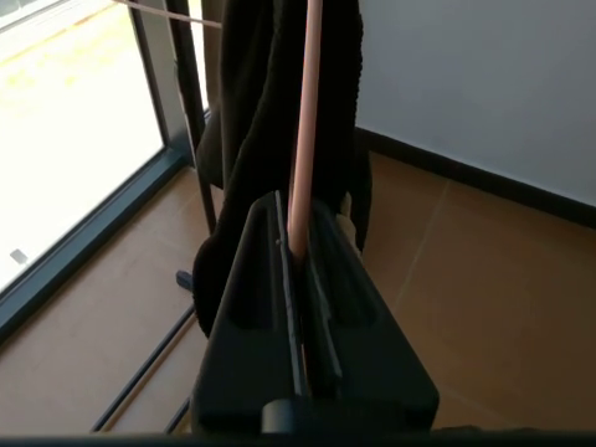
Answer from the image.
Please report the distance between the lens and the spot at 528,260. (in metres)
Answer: From the lens, the spot at 528,260 is about 1.38 m away.
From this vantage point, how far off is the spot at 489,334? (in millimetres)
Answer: The depth of the spot at 489,334 is 1221 mm.
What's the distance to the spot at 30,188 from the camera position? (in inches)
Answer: The depth of the spot at 30,188 is 48 in.
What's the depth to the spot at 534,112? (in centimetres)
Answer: The camera sees the spot at 534,112 at a depth of 126 cm.
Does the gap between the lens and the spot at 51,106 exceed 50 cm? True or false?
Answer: true
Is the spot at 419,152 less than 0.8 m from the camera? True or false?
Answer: false
